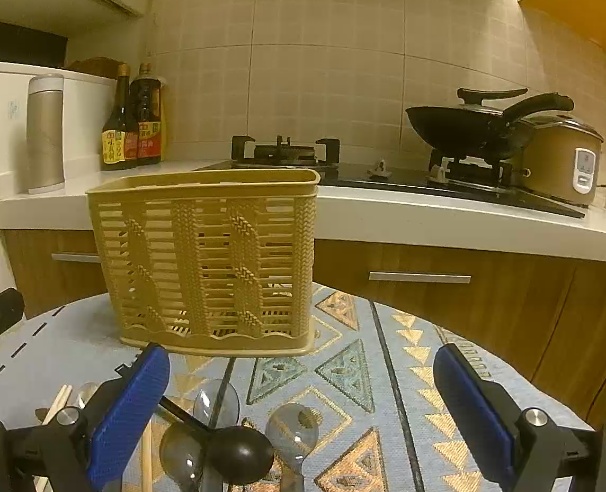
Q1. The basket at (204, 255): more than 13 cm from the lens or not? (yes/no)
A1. yes

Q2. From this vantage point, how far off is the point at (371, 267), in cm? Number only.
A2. 40.5

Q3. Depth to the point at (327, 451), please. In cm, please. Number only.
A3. 17.6

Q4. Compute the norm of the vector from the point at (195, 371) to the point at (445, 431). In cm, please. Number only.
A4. 19.8

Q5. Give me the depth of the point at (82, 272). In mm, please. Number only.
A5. 421

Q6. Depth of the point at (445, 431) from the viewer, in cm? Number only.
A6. 18.4

